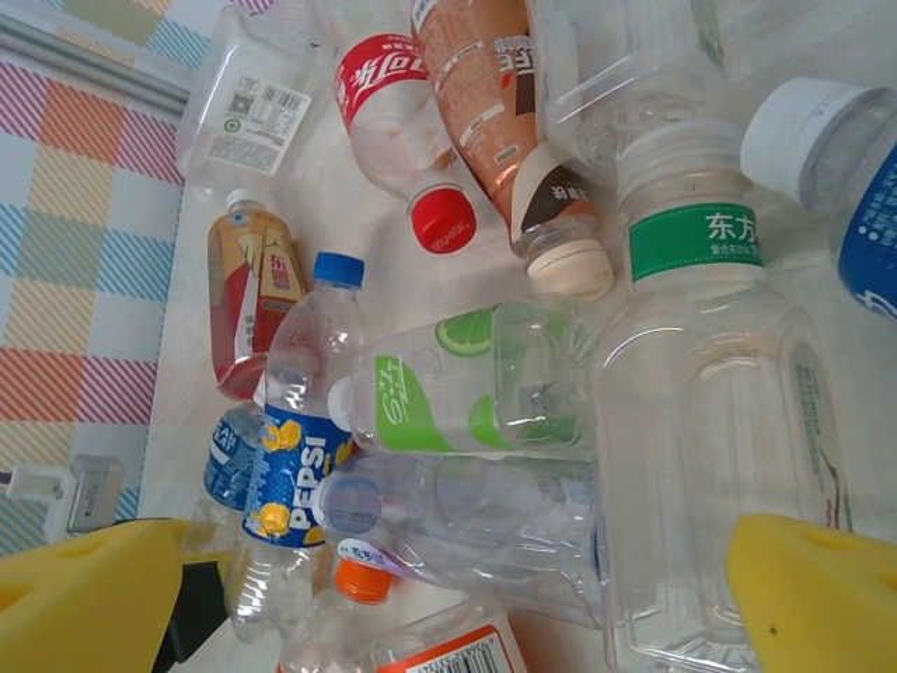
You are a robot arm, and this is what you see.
Suppose you tipped the photo onto its side so its top edge faced right. Which of the red cola bottle near (393,112) or the Pepsi bottle near (288,463) would sit nearer the right edge?
The red cola bottle.
Which of the Pepsi bottle near (288,463) or the lime-label bottle near (449,386) could be slid right, as the camera sees it, without getting any closer to the other?
The lime-label bottle.
From the camera's view, would pushing the Pepsi bottle near (288,463) on its left side make it slide toward the lime-label bottle near (449,386)?
Yes.
